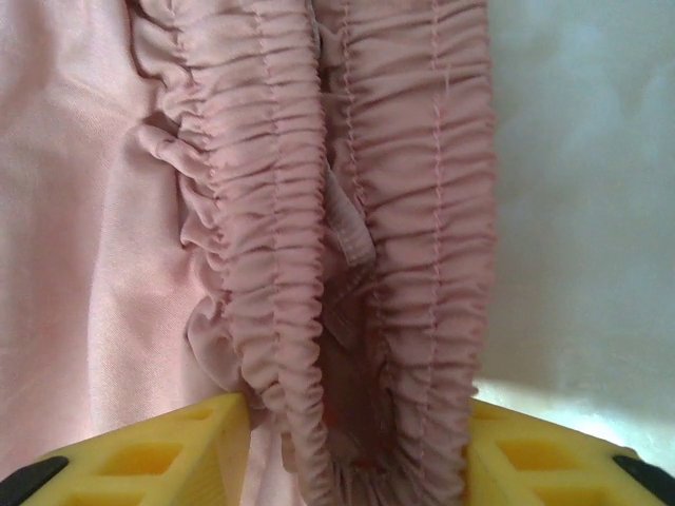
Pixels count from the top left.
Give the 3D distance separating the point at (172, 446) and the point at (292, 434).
~2.1 cm
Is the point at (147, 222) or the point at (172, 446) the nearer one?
the point at (172, 446)
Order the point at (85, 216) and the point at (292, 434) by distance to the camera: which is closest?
the point at (292, 434)
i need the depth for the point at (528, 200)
~9.2 cm
